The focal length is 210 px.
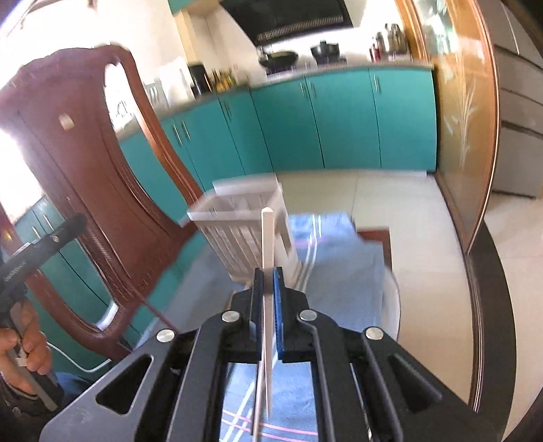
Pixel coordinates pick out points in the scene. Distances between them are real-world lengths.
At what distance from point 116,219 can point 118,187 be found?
0.06m

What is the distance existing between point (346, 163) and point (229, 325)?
155.8cm

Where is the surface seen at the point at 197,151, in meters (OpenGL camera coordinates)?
(-0.377, 0.358, -1.007)

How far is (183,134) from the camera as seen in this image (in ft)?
3.01

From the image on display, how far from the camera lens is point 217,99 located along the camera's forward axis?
1093 millimetres

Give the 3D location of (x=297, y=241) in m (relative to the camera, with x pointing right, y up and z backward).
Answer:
(0.054, -0.042, -0.439)

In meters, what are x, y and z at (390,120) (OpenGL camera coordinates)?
(0.772, 0.647, -1.111)

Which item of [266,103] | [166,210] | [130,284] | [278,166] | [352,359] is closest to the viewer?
[352,359]

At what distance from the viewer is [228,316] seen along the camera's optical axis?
7.6 cm

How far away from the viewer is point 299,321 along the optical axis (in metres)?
0.07

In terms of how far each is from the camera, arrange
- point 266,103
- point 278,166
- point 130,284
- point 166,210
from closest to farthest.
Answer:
point 130,284 < point 166,210 < point 266,103 < point 278,166

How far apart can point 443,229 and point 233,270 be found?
1.06m

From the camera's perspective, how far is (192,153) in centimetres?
98.1

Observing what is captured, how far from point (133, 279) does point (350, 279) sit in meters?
0.37

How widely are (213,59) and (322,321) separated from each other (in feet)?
7.68

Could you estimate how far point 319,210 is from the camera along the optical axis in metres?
1.25

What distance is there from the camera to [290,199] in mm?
1431

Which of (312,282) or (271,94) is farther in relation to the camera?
(271,94)

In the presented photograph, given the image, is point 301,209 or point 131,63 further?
point 301,209

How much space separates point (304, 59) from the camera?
1.43 m

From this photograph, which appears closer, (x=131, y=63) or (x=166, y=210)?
(x=131, y=63)

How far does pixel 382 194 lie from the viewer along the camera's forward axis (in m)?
1.21

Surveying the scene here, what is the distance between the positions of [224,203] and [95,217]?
234 millimetres
